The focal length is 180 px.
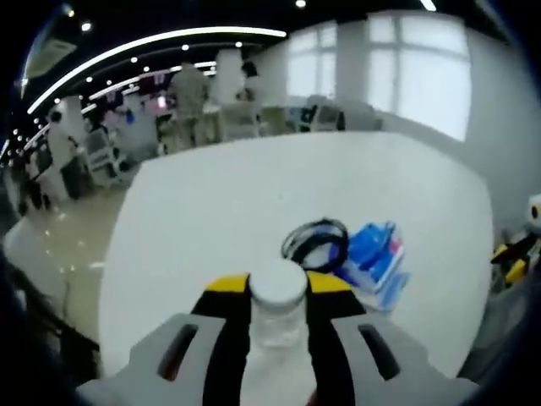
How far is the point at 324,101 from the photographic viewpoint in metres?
2.311

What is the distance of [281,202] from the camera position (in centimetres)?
45.6

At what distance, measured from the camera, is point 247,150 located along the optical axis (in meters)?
0.802

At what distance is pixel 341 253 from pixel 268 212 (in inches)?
8.40

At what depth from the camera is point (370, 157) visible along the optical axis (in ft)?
2.587

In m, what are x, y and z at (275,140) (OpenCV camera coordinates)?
(-0.005, -0.317, 0.932)

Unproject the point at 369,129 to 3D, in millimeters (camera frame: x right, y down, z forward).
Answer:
(888, -669, 1462)

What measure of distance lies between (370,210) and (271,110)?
2.809 meters

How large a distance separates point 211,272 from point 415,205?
58.8cm

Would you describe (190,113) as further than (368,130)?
Yes

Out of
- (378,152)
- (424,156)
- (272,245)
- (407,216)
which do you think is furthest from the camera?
(424,156)

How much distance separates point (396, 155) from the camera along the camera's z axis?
0.878 meters

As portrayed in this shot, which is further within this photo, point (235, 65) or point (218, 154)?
point (235, 65)

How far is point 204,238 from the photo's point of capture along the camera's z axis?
0.345 m

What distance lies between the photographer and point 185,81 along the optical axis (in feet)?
5.700

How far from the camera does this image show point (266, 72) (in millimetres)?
4501

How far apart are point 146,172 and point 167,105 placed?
8.092 ft
